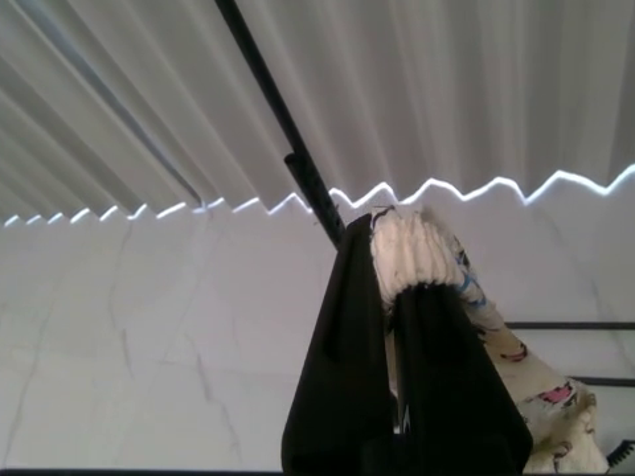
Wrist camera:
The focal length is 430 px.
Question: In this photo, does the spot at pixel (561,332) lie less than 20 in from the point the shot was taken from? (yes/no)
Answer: No.

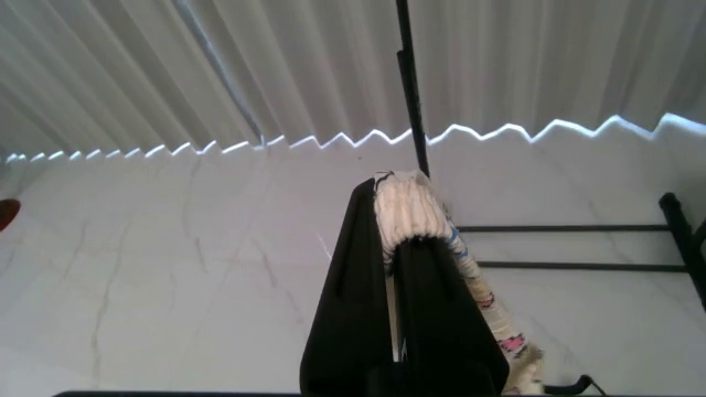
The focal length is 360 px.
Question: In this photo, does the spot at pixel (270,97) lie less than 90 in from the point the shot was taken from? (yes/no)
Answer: Yes.

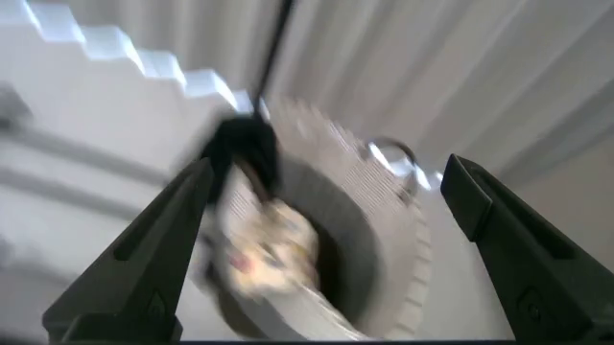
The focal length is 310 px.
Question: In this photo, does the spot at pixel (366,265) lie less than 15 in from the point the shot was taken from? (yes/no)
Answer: No.

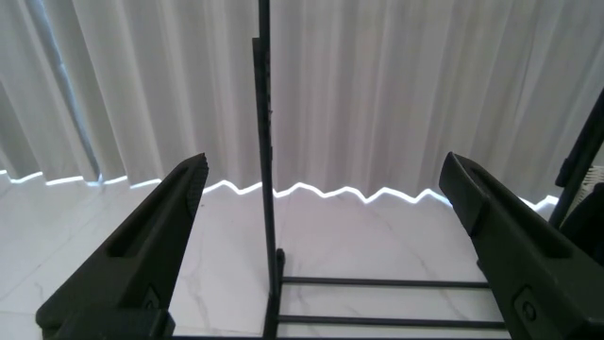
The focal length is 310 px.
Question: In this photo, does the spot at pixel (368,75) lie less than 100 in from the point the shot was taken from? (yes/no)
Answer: Yes.

